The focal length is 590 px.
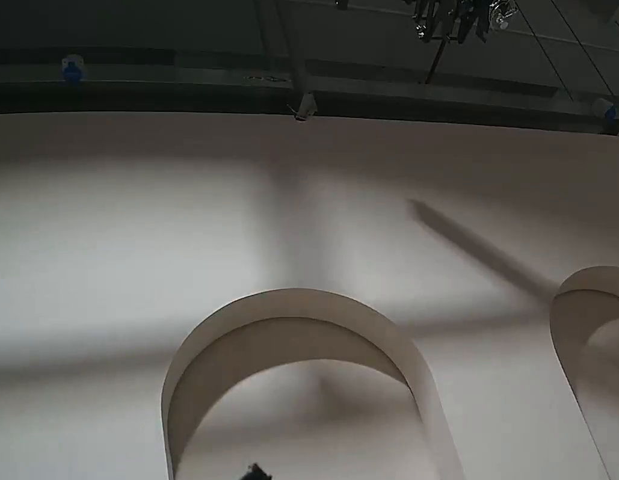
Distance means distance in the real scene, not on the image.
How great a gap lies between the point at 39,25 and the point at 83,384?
2985mm

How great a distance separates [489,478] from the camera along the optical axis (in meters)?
1.594

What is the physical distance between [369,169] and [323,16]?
219.4 centimetres

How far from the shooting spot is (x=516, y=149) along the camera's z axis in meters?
2.562

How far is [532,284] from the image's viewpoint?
2.090 m

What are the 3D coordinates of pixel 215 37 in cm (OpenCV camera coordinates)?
(-62.8, -132.7, 413.6)

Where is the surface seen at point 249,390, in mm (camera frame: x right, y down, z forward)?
(-206, 466, 1888)

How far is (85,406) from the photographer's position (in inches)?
62.59

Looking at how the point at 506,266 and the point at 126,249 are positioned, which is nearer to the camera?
the point at 126,249

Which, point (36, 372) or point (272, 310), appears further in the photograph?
point (272, 310)

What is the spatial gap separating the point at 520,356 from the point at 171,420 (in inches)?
44.64

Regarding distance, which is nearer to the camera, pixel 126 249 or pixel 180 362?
pixel 180 362

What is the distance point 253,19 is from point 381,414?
3.022 metres

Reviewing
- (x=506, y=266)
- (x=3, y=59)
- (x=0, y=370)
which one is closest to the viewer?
(x=0, y=370)

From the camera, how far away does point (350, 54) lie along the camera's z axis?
4.375 meters

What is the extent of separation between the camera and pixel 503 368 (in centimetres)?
184.0

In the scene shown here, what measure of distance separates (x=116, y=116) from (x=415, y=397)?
1.436 metres

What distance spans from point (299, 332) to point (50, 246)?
798mm

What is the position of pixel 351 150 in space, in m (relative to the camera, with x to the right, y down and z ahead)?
(0.147, -0.358, 2.358)

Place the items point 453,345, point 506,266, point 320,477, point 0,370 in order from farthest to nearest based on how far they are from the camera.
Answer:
point 506,266, point 453,345, point 320,477, point 0,370

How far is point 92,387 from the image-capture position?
5.344ft

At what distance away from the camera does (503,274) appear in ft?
6.878

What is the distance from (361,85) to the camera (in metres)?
2.577
